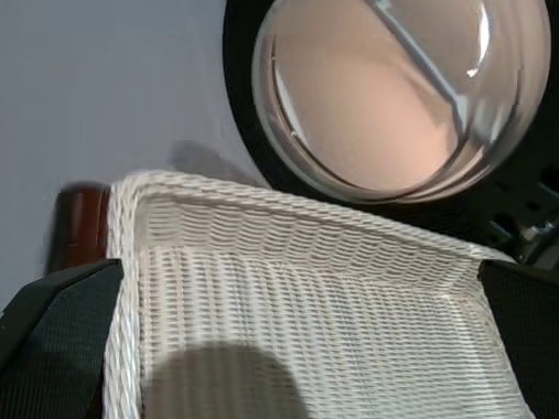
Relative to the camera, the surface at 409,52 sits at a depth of 41.7 centimetres.
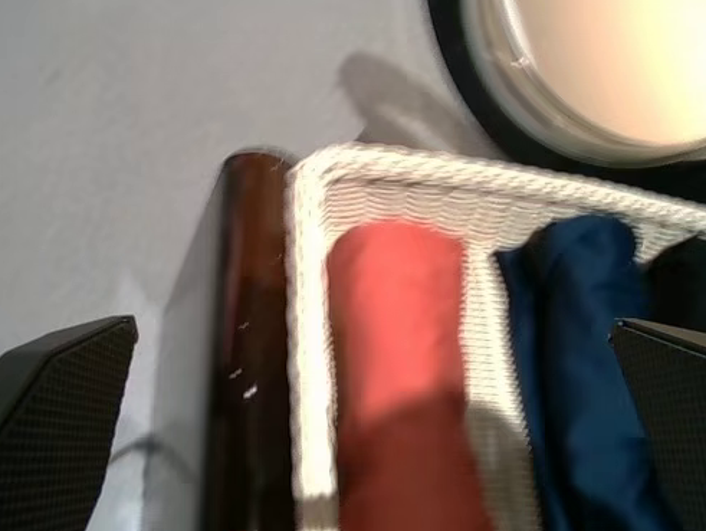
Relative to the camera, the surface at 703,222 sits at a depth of 43.0 centimetres.
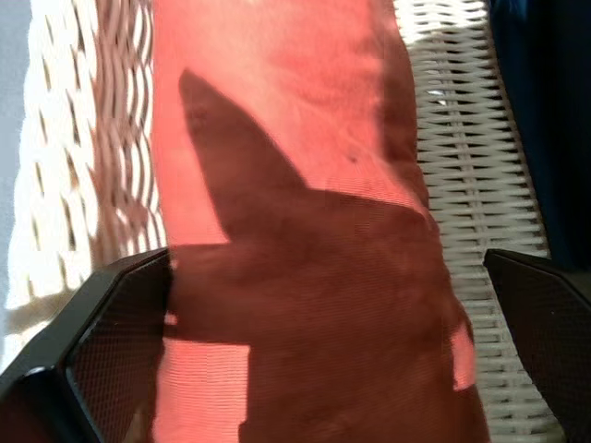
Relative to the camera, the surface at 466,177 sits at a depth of 14.6 centimetres.
